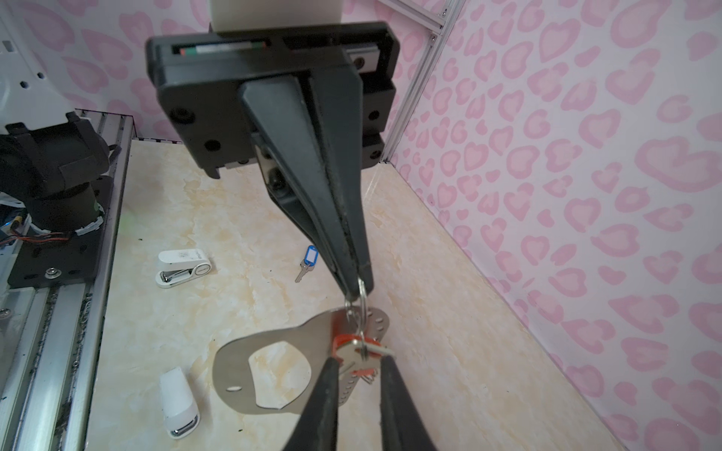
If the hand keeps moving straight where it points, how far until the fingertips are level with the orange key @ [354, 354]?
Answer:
13 mm
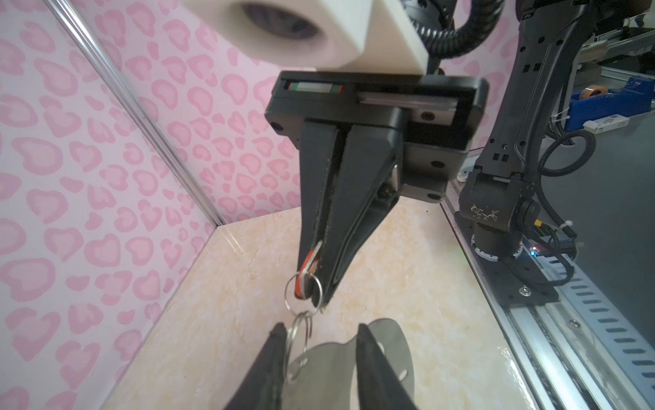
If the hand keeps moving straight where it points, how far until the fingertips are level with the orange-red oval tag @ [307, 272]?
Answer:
18 mm
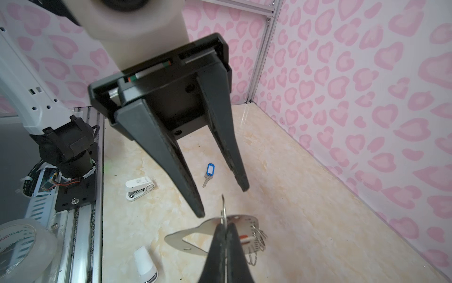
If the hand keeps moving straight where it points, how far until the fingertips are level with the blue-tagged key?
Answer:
339 mm
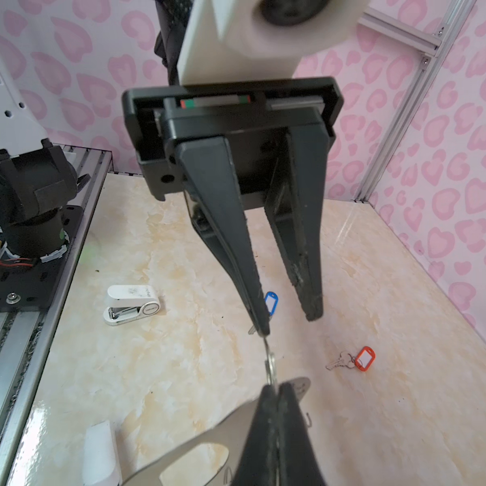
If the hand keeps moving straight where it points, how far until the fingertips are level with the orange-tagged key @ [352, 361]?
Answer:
232 mm
